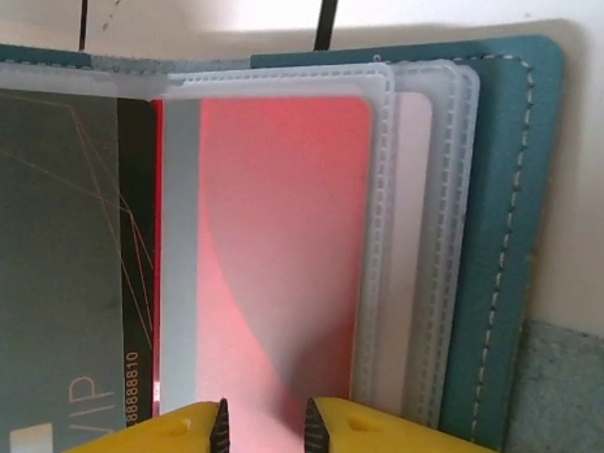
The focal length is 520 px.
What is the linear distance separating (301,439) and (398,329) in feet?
0.108

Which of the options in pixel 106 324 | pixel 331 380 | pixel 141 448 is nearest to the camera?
pixel 141 448

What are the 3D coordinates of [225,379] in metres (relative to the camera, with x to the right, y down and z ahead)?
(-0.017, 0.034, 0.113)

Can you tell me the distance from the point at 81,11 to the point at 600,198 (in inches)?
6.14

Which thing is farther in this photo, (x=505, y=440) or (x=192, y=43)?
(x=192, y=43)

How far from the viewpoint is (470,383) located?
83mm

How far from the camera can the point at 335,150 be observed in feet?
0.302

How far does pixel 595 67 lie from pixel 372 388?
60mm

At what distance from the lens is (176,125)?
0.114m

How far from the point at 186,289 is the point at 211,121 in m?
0.039

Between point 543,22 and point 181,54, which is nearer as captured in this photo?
point 543,22

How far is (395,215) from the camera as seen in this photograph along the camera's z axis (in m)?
0.087

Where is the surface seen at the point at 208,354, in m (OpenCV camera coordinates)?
(-0.021, 0.030, 0.116)

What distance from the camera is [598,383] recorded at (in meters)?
0.075

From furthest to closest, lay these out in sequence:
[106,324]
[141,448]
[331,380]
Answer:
[106,324] > [331,380] > [141,448]

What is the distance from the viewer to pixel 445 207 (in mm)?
83

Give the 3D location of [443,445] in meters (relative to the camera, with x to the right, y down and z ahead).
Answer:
(0.019, 0.030, 0.072)

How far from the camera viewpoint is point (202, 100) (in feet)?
0.362

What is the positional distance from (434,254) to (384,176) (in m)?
0.015

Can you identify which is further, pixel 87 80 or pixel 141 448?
pixel 87 80

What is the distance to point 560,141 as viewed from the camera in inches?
3.00

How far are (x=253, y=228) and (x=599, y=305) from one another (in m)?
0.060

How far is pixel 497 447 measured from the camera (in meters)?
0.082
